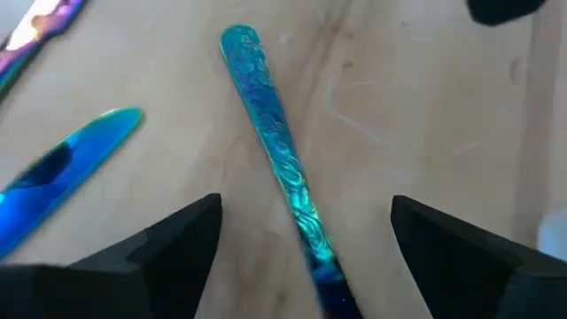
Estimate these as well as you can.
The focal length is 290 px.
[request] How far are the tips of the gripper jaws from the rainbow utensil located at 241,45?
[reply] about 8.0 centimetres
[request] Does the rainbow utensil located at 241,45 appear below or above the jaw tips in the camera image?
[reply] above
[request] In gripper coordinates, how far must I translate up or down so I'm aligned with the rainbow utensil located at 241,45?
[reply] 5.8 centimetres up
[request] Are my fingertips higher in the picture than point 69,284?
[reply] yes
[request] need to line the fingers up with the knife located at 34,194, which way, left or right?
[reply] left
